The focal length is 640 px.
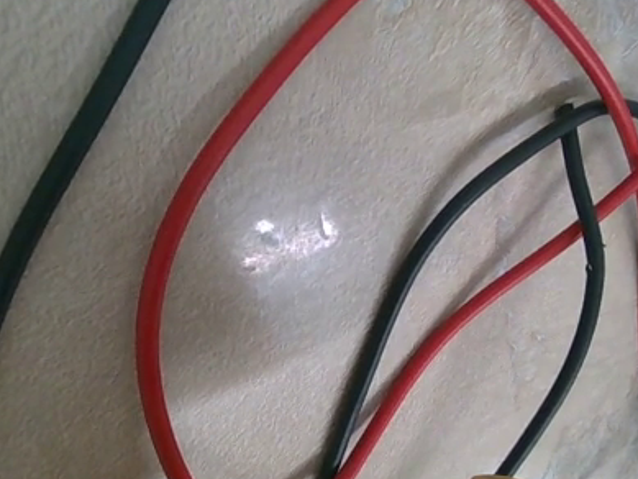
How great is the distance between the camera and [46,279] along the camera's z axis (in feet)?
0.267

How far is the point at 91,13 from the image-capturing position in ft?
0.246

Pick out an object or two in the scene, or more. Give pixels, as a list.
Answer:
- red cable [154,310]
- black cable [33,237]

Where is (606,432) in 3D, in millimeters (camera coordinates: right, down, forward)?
(84, 56, 183)

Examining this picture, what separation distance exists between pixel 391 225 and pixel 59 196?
0.055 meters

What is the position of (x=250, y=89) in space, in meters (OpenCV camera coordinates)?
(-0.009, -0.020, 0.088)

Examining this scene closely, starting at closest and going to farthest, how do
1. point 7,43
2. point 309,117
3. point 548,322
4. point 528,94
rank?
point 7,43 → point 309,117 → point 528,94 → point 548,322

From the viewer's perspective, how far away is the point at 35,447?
8.7cm

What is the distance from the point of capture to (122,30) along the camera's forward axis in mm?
77

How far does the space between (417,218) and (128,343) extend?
53 mm

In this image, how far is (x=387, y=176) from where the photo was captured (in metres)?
0.107

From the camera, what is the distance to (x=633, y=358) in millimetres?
177

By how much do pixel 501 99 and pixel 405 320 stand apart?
0.044 meters

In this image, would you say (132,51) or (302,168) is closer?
(132,51)

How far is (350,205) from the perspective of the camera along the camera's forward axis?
0.343 feet

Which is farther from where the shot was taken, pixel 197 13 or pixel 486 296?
pixel 486 296

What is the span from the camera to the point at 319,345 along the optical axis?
0.110 m
